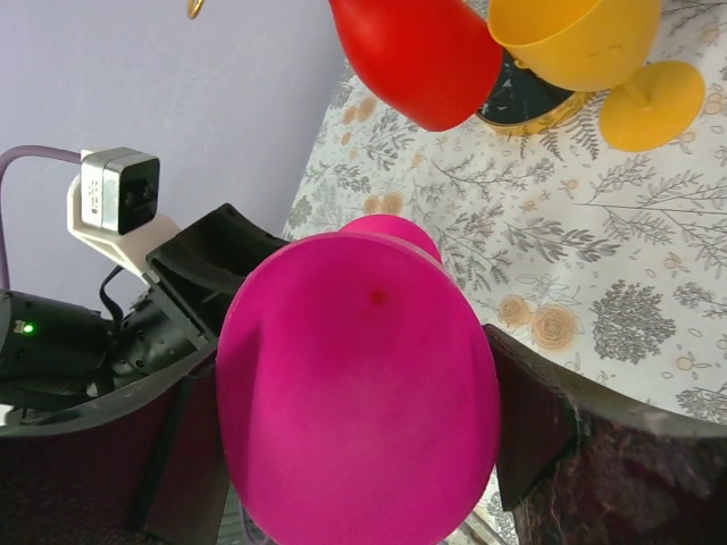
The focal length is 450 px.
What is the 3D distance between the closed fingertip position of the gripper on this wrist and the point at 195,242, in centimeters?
15.2

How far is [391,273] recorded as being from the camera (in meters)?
0.101

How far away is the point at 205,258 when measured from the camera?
0.838 feet

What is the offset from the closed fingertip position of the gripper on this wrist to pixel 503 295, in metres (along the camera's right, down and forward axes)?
(0.129, -0.002, 0.270)

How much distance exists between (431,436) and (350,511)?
25mm

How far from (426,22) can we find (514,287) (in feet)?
0.805

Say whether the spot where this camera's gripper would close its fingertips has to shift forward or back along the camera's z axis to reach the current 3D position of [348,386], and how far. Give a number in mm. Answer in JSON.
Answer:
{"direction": "back", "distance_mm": 46}

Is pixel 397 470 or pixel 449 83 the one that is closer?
pixel 397 470

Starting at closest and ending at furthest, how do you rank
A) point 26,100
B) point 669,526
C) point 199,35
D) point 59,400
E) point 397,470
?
point 669,526, point 397,470, point 59,400, point 26,100, point 199,35

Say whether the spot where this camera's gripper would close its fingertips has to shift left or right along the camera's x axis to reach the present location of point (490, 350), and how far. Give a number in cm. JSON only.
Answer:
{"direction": "right", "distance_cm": 3.1}

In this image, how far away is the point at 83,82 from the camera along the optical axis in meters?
0.589

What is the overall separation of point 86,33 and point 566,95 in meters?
0.593

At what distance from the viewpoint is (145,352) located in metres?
0.279

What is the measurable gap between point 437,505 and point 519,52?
0.847 ft

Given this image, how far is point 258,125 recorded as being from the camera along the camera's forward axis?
739 mm

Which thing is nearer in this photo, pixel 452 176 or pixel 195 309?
pixel 195 309

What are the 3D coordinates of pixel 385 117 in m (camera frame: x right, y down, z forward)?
(0.025, -0.221, 0.611)

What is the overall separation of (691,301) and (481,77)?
0.213 metres

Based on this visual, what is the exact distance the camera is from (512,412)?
96 mm

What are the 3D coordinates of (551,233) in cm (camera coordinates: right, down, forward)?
(16.4, -4.0, 39.5)

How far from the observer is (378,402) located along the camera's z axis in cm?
10.3

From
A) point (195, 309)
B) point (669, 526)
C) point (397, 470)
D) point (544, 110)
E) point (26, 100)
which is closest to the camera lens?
point (669, 526)

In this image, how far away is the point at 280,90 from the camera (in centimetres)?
73.8

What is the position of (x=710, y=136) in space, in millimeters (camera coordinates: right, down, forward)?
(249, -102, 319)

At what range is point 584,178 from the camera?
1.257 feet

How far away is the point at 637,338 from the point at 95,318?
1.233 feet

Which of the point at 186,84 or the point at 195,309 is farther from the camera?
the point at 186,84
